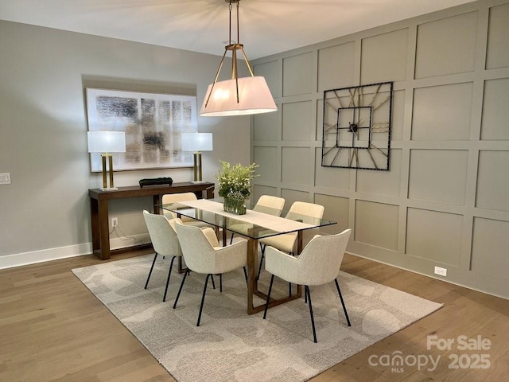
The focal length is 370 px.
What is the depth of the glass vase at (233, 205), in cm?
353.1
